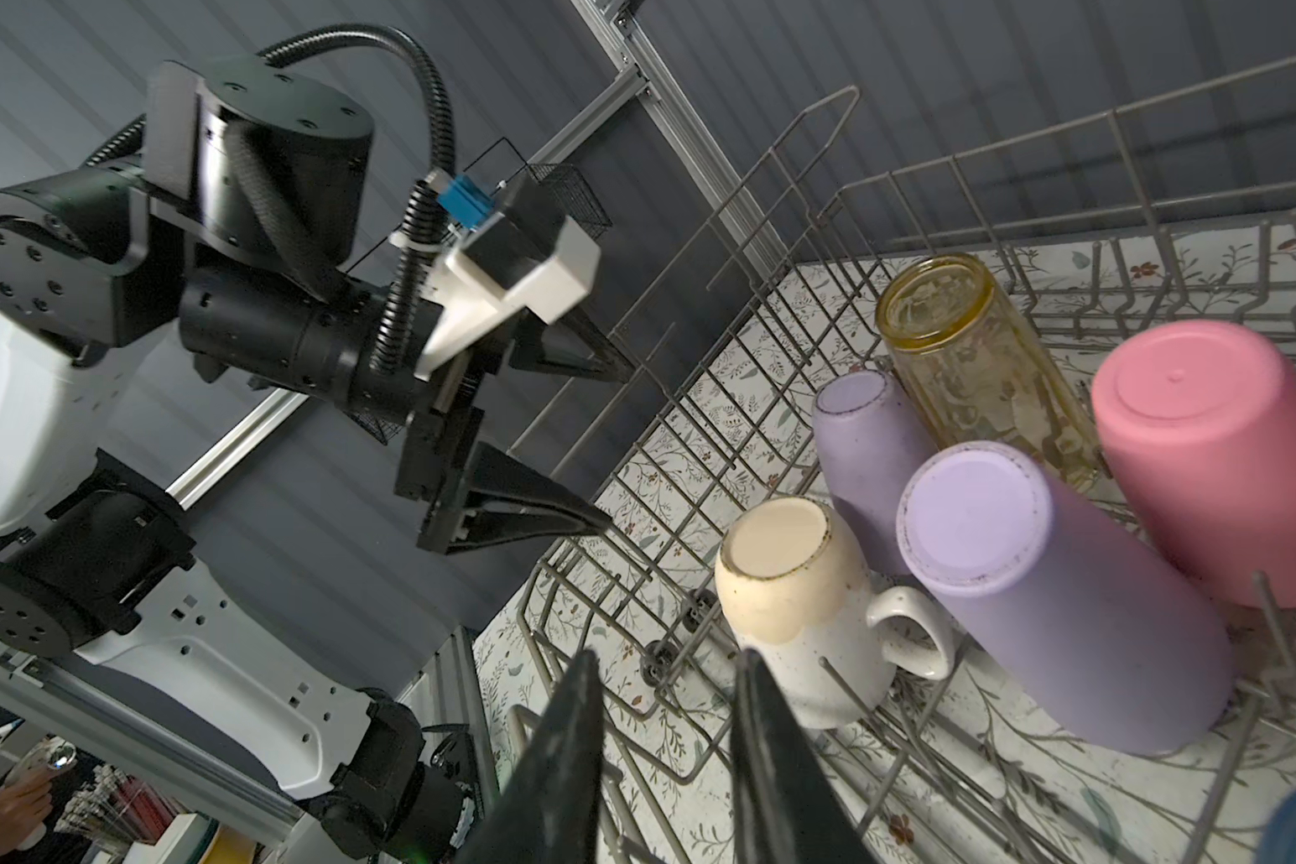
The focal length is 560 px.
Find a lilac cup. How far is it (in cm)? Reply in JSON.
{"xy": [1085, 614], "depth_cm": 19.9}
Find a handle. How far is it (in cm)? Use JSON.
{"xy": [900, 601], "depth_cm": 29.9}
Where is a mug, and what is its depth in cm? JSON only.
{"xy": [805, 611], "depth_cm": 29.6}
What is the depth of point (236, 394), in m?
0.685
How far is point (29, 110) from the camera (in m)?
0.590
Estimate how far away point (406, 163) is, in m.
0.743
